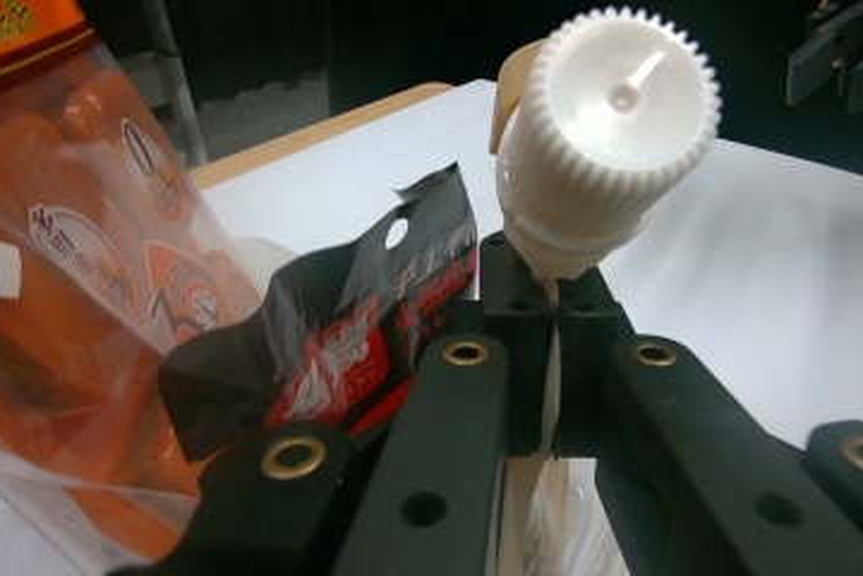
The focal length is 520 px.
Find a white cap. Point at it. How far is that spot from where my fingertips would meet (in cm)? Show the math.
Where the fingertips would meet: at (540, 297), depth ≈ 11.2 cm
White cap: at (607, 114), depth ≈ 7.2 cm
Ahead = object depth - fingertip depth = 7.2 - 11.2 = -4.0 cm
Right of the fingertips ≈ 0.6 cm
Down from the fingertips ≈ -2.6 cm
Straight-line distance = √(ahead² + right² + down²) = √((-4.0)² + 0.6² + (-2.6)²) = 4.8 cm
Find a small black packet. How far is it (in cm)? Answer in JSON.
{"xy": [344, 322], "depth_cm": 11.8}
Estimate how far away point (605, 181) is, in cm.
7.2
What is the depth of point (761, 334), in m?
0.323
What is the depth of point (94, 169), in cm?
14.5
